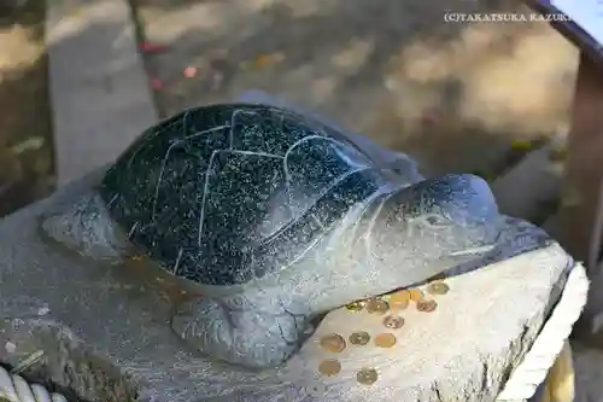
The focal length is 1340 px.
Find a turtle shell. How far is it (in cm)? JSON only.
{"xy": [234, 191], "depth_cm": 120.7}
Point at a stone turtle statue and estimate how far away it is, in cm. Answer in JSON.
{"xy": [274, 223], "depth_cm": 119.6}
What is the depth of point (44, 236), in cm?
137.9
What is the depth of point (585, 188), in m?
1.539
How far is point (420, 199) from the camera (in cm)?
115.8
